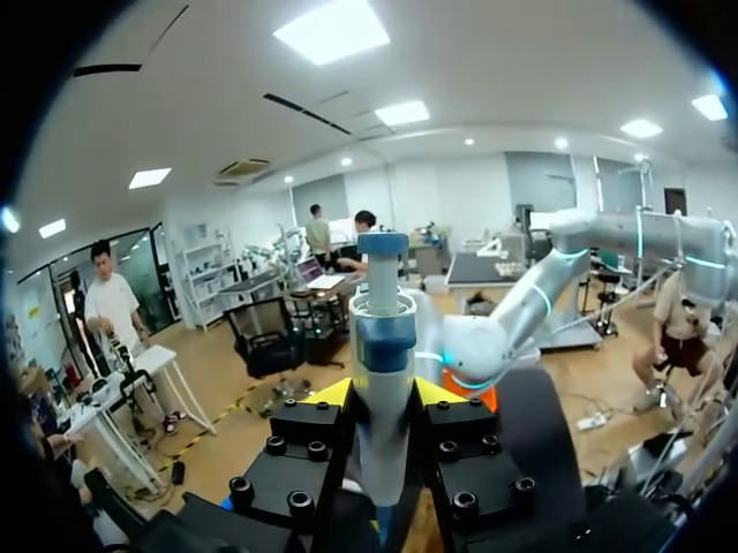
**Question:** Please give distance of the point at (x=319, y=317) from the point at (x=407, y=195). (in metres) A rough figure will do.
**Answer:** approx 3.56 m

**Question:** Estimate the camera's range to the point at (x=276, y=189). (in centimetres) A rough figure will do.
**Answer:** Estimated at 556 cm.

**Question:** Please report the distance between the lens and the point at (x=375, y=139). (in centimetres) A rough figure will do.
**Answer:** The camera is 338 cm from the point at (x=375, y=139).

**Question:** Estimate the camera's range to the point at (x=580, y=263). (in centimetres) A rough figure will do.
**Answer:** It's about 43 cm away.

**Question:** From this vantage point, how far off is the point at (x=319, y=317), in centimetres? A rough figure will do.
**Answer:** It's about 277 cm away.

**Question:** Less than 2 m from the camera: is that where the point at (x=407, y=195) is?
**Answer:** No.

